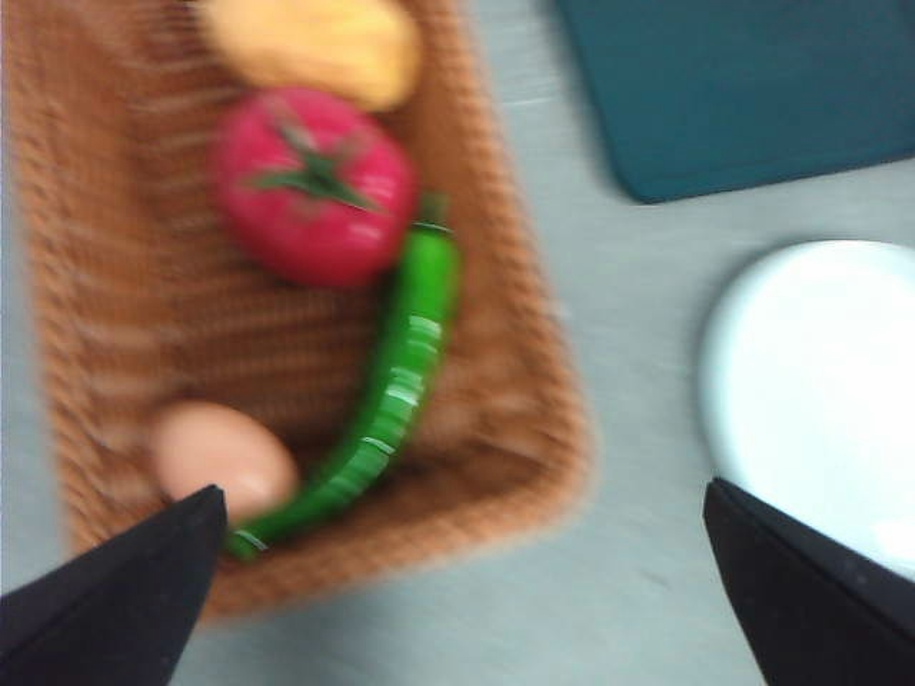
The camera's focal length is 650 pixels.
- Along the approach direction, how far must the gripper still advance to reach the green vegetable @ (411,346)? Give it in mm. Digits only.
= 164
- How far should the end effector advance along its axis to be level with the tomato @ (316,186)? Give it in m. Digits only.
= 0.161
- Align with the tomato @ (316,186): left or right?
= left
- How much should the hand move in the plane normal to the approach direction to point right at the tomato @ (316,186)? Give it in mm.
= 62 to the left, then 39 up
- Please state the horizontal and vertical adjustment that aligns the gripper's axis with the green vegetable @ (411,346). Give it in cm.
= 2.6 to the left, then 3.1 down
